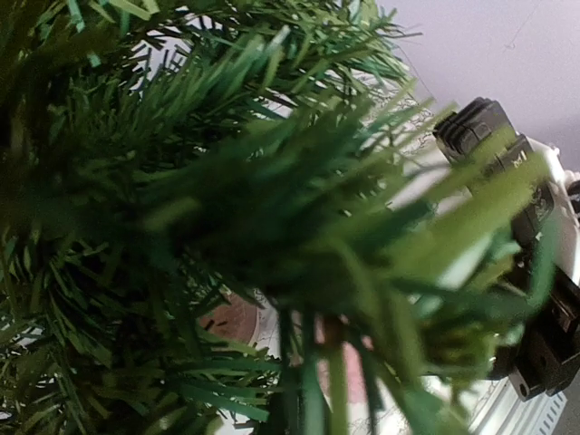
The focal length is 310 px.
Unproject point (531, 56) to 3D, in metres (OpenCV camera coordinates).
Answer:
(0.398, -0.282, 0.356)

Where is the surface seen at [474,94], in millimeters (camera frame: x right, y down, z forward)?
(345, -249, 486)

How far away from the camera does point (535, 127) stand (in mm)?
418

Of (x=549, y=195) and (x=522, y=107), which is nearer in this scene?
(x=549, y=195)

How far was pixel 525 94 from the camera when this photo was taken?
404mm

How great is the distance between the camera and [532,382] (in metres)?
0.107

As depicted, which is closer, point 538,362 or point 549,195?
point 549,195

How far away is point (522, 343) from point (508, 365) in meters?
0.014

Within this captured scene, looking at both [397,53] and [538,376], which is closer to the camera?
[538,376]

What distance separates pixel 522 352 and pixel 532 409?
267 mm

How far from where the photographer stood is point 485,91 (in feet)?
1.518

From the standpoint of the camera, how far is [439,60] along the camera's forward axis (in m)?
0.502

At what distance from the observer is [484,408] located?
25.2 cm

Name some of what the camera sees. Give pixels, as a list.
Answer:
- stump [231, 318]

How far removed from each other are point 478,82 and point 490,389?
0.513 m

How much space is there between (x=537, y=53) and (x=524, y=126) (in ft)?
0.458

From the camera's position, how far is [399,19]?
51.1 centimetres

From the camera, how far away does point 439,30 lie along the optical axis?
1.519ft
